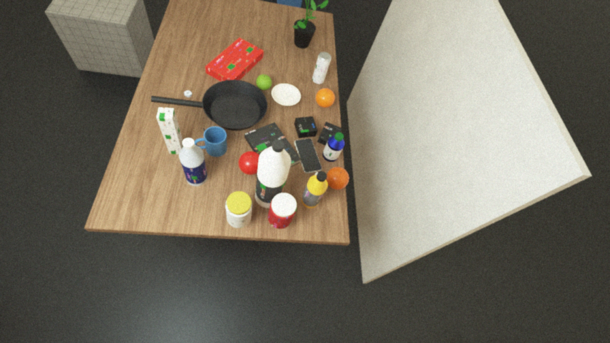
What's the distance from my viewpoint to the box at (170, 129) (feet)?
3.0 feet or so.
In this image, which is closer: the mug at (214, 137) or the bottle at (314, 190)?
The bottle.
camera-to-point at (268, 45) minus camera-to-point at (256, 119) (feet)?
The gap is 0.7 feet.
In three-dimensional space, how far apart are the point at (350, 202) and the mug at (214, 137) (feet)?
Somewhere around 3.3 feet.
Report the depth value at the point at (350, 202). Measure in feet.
Its depth is about 6.0 feet.
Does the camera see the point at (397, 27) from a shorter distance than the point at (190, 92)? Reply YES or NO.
NO
